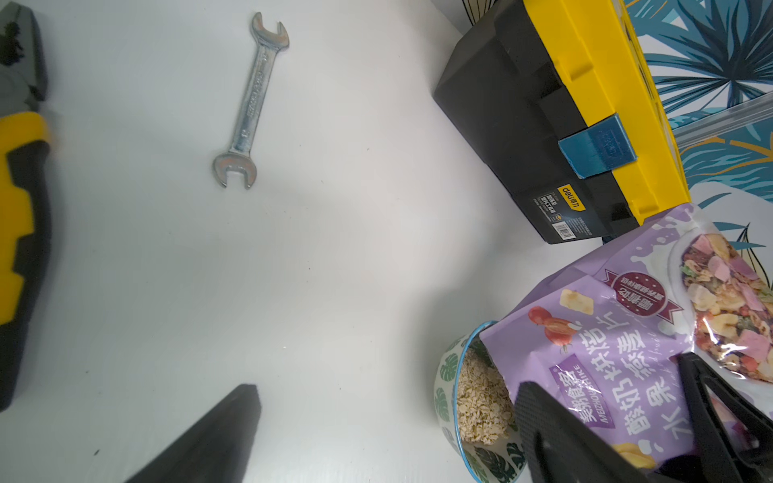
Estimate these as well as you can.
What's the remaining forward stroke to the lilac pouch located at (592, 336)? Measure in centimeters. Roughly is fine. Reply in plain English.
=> Ignoring sideways offset, the lilac pouch located at (592, 336) is ahead of the fingertips along the gripper's pointing direction by 10 centimeters.
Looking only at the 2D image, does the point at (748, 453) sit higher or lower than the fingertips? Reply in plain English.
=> The point at (748, 453) is lower in the 2D image.
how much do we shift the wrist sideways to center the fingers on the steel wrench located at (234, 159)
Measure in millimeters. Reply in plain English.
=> Lining my fingers up with the steel wrench located at (234, 159) takes a sideways move of 106 millimeters to the left.
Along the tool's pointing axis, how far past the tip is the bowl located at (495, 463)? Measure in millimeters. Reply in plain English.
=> The gripper's remaining advance to be level with the bowl located at (495, 463) is 63 millimeters.
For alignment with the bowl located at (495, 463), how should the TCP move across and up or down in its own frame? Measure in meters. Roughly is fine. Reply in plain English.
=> The in-plane displacement from the gripper axis to the bowl located at (495, 463) amounts to 0.09 meters to the right and 0.18 meters down.
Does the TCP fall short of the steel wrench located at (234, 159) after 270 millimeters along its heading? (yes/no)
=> No
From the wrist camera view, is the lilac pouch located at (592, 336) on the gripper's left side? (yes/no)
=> No
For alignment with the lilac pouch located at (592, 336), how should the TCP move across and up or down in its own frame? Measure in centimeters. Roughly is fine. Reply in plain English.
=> The sideways and vertical offset from the gripper's axis to the lilac pouch located at (592, 336) is 16 centimeters to the right and 7 centimeters down.
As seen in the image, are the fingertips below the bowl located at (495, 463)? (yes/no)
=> No.
